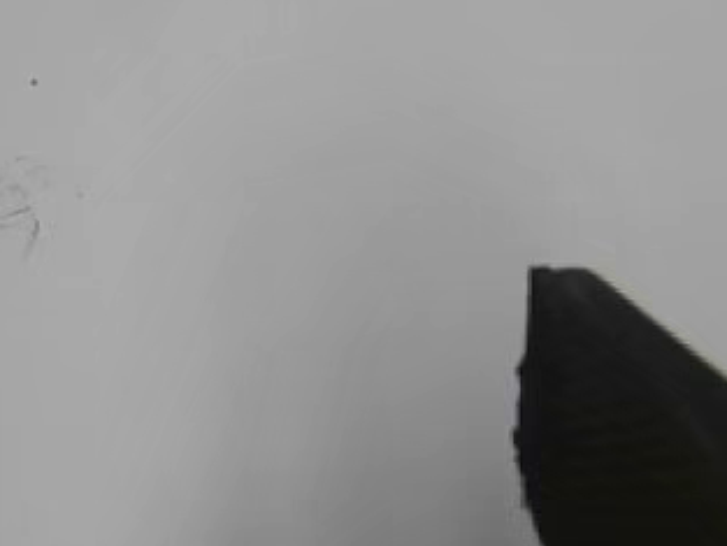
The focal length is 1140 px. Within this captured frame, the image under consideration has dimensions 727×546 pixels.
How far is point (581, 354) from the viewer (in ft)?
0.347

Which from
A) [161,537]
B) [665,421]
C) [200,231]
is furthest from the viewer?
[200,231]

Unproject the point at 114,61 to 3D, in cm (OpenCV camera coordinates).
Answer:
(-9.8, -8.3, 43.7)

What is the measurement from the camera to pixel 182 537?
353 millimetres

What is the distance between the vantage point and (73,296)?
38.8 centimetres

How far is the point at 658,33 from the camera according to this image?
456 millimetres

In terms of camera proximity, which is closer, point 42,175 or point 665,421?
point 665,421

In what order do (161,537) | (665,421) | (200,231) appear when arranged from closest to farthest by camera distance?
(665,421) → (161,537) → (200,231)

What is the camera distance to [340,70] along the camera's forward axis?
0.440m

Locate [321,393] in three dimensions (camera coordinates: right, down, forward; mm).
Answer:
(-14, 39, 377)

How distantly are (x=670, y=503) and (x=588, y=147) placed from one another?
0.348m

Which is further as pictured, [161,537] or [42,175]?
[42,175]

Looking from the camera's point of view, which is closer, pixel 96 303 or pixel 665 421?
pixel 665 421

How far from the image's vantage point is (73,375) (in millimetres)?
374

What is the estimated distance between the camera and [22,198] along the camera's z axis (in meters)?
0.405

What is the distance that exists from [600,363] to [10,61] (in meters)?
0.379

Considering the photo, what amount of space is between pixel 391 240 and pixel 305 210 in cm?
3.2

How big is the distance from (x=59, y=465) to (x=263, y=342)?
0.249 feet

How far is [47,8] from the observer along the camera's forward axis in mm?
447

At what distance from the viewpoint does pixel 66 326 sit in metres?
0.382

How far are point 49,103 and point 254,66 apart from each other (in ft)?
0.265

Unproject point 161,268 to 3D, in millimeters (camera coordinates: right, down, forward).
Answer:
(-70, -1, 395)

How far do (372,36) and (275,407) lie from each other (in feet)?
0.522
